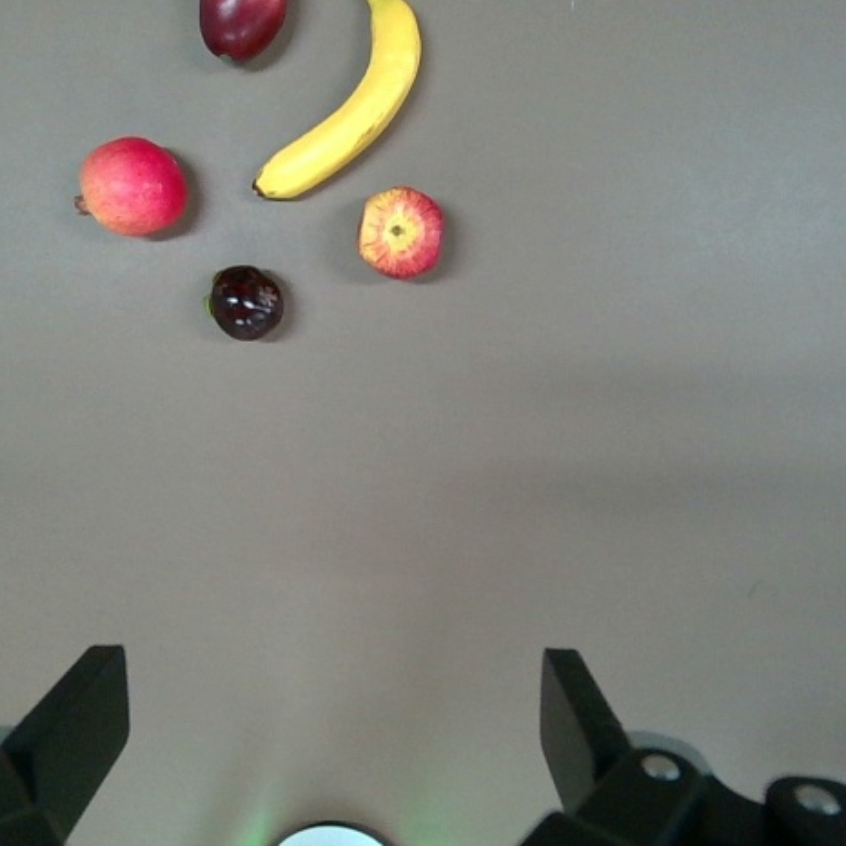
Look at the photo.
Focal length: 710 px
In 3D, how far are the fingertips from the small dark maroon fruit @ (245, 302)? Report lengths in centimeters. roughly 43.6 centimeters
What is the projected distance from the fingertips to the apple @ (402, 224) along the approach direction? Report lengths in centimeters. roughly 38.2 centimeters
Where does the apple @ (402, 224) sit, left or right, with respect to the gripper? right
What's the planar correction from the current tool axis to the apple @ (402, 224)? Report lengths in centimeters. right 2.8 centimeters; up 17.5 centimeters
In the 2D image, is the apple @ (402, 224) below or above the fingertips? above
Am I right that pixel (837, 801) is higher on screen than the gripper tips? no
